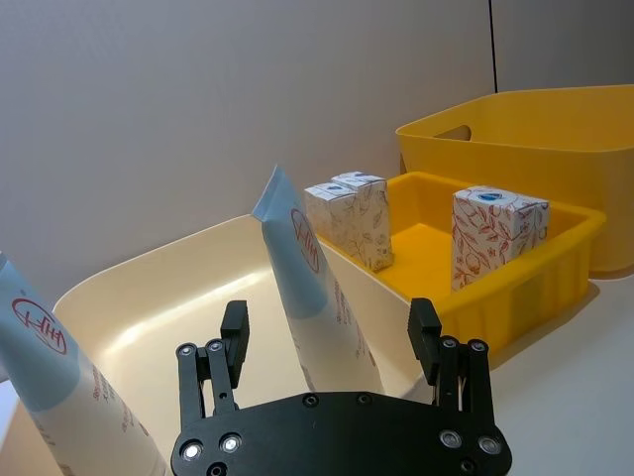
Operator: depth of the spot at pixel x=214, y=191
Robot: About 0.459 metres.
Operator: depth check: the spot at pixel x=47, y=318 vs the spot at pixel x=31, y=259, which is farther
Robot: The spot at pixel x=31, y=259.
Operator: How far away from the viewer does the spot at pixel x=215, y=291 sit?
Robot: About 0.473 metres.
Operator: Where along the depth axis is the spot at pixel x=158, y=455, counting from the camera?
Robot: About 0.253 metres.
